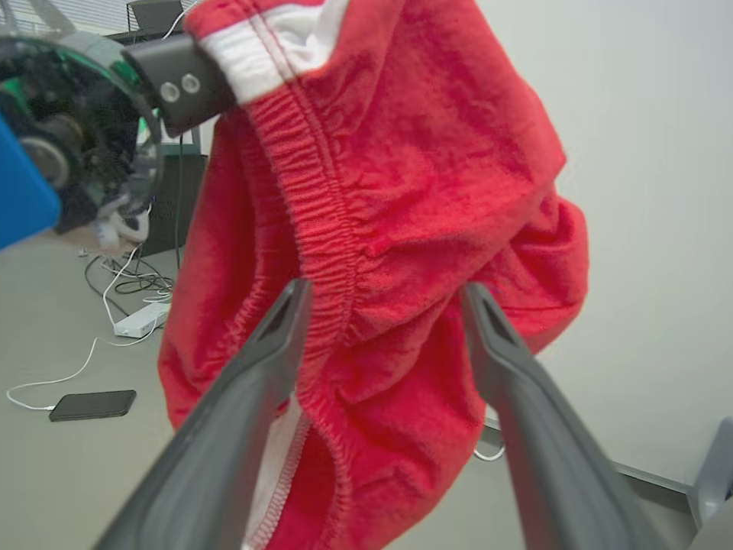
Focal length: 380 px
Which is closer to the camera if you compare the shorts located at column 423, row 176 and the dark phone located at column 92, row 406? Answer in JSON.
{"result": "shorts"}
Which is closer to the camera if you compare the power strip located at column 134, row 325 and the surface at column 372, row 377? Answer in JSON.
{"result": "surface at column 372, row 377"}
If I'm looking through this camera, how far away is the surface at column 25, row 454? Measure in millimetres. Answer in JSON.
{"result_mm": 751}
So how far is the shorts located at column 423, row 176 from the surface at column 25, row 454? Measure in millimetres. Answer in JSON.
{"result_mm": 1021}
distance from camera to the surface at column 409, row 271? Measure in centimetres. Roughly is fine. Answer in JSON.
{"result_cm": 11}
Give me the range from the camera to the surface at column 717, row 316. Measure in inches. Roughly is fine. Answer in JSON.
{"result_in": 21}
